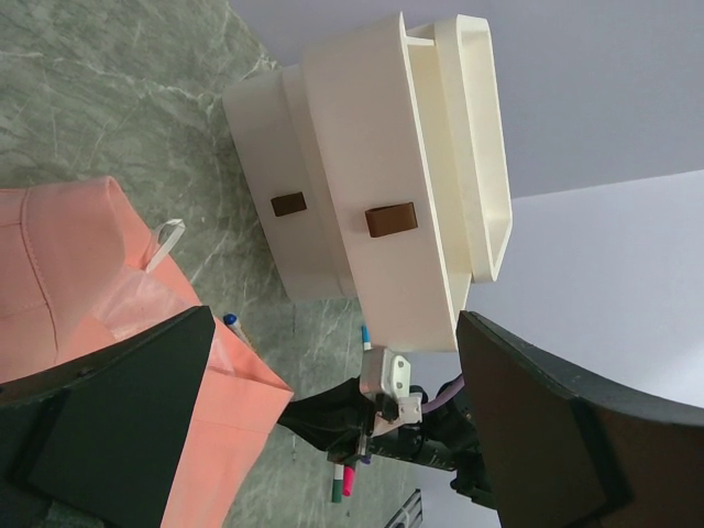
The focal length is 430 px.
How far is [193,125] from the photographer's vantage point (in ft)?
1.35

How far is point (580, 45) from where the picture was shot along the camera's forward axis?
580mm

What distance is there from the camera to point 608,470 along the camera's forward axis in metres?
0.06

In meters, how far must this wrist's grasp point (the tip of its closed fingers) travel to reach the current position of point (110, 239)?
0.13

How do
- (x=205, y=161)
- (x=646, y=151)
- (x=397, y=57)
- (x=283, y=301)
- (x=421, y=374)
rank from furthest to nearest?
(x=421, y=374) > (x=646, y=151) > (x=283, y=301) > (x=205, y=161) > (x=397, y=57)

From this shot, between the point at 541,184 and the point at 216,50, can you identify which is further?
the point at 541,184

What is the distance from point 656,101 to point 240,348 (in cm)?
77.6

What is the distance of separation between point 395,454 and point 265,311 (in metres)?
0.21

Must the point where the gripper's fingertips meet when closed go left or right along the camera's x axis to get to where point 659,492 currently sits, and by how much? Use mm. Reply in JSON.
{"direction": "right", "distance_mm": 47}

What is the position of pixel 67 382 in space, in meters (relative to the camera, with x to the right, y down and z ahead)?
(-0.054, 0.022, 0.082)

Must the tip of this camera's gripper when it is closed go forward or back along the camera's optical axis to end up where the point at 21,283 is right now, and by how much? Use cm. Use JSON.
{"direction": "forward", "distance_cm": 3.9}

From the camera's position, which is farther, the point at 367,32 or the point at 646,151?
the point at 646,151

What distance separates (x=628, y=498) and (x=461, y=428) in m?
0.35

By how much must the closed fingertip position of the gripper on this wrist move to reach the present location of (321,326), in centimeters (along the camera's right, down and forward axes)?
(-3.6, 7.0, 48.5)

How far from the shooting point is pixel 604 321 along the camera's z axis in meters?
0.98

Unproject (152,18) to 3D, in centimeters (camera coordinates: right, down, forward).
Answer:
(-17.5, -22.0, 37.6)

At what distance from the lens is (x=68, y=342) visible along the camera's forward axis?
234 millimetres

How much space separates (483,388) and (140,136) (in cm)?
34.0

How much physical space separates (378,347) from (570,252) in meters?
0.83

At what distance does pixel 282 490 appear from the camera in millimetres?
488

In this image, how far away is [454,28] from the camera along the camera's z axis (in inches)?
14.72

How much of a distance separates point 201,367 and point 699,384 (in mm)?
1104

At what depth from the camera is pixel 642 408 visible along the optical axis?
2.64 inches

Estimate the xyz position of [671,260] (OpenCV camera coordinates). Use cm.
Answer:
(72.0, -1.5, 95.5)

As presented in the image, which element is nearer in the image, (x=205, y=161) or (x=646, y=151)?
(x=205, y=161)

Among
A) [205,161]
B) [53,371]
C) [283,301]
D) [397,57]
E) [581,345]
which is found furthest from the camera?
[581,345]

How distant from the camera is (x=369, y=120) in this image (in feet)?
0.99
